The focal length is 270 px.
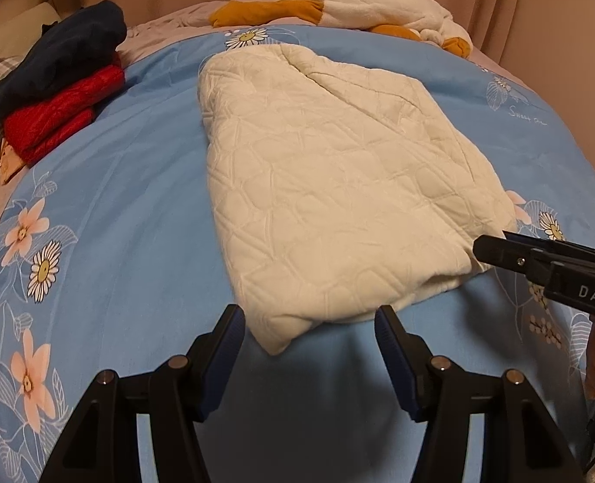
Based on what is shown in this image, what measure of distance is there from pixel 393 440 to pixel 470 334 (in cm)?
9.6

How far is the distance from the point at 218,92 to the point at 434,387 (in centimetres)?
23.9

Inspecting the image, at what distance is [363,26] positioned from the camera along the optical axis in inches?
19.04

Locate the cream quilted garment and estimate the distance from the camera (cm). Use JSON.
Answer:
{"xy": [334, 185], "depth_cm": 14.7}

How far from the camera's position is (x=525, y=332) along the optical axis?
155mm

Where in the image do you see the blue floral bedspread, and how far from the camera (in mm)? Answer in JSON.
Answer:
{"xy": [139, 176], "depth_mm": 250}

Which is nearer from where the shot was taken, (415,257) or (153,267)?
(415,257)

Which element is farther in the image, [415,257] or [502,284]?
[502,284]

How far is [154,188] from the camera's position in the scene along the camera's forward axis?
0.238 metres

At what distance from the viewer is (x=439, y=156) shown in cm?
17.4

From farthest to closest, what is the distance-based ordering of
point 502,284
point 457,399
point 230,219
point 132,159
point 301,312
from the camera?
point 132,159 > point 502,284 > point 230,219 > point 301,312 > point 457,399

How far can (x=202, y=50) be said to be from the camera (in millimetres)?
366

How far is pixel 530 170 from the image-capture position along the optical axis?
304mm

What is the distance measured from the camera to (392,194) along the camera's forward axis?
0.153 metres

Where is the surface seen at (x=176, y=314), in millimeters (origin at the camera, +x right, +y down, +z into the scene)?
(-84, 50, 166)

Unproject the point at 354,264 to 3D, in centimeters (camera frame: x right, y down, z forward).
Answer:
(2.6, 1.0, 12.2)

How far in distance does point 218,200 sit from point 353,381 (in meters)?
0.138

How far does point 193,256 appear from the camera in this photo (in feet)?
0.636

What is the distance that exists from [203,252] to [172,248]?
27mm
